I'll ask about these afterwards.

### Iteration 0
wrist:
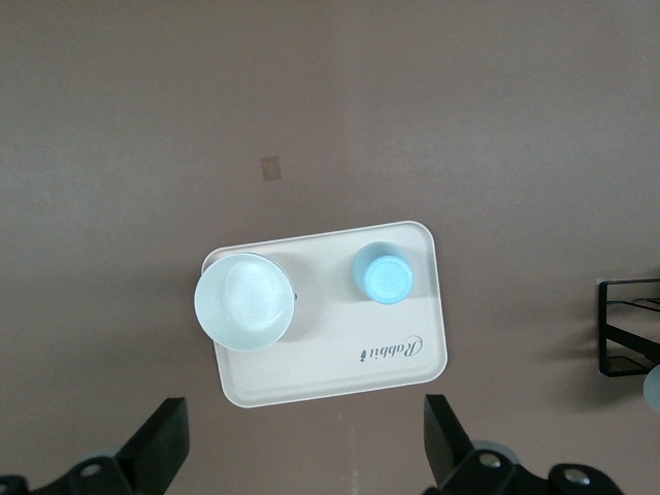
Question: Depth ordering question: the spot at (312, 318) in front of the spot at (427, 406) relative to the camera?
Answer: no

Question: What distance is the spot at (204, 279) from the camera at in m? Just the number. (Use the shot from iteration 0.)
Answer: 0.483


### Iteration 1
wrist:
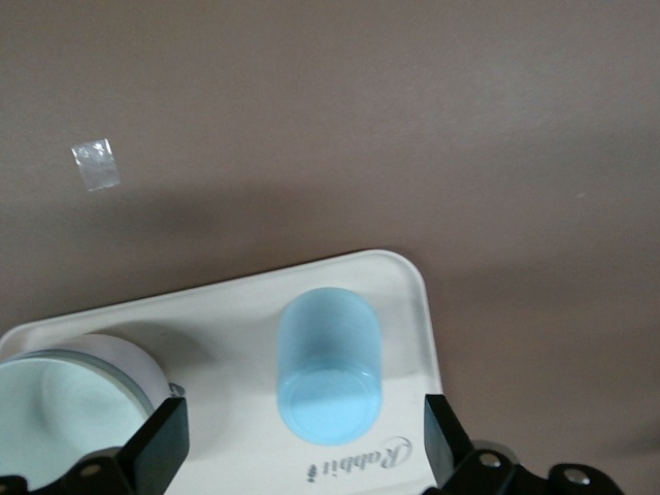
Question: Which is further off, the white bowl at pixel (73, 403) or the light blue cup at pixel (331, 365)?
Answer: white bowl

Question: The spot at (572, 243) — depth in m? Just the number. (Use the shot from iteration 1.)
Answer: 0.282


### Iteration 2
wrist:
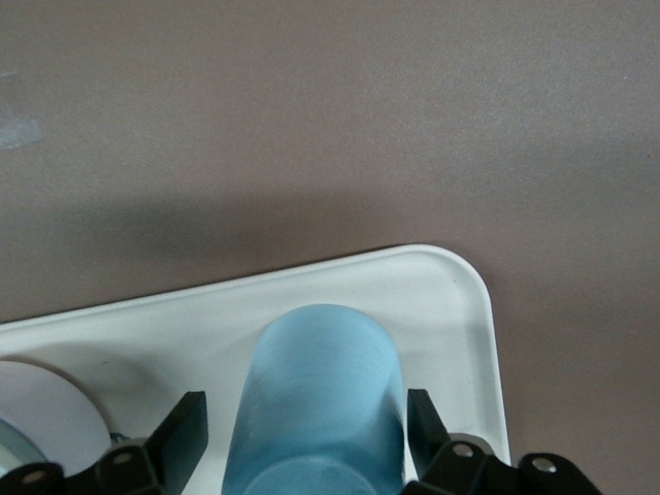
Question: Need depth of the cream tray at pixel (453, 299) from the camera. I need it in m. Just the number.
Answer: 0.187

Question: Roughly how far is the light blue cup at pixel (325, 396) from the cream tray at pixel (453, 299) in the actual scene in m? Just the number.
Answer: 0.090


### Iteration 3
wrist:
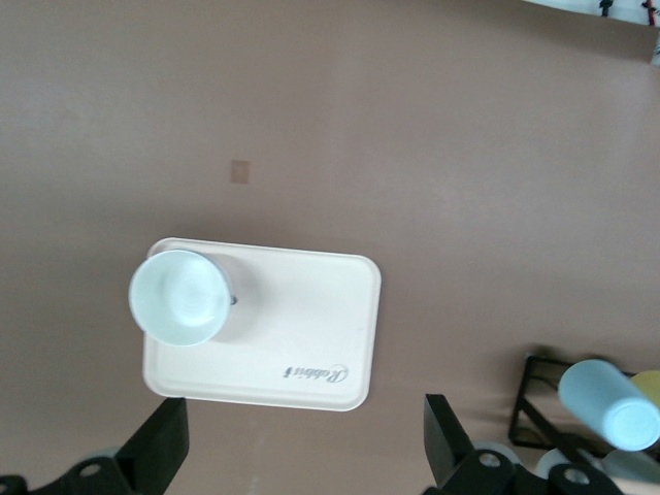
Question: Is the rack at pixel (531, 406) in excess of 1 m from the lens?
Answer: no

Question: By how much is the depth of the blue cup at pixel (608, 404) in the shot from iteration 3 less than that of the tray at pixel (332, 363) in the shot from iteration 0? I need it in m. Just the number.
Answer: 0.138

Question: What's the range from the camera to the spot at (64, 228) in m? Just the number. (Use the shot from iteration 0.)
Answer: 0.523

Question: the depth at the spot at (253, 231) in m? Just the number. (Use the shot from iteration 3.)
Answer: 0.526

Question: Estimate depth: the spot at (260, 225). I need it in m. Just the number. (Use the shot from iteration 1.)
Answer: 0.272

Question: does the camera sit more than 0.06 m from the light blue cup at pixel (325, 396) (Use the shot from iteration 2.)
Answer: yes

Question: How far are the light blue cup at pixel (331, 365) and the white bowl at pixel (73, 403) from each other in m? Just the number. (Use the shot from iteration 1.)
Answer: 0.205

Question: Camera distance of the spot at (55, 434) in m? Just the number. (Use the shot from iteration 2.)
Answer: 0.165

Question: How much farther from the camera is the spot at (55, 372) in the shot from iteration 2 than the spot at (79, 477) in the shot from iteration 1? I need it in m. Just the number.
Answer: 0.099

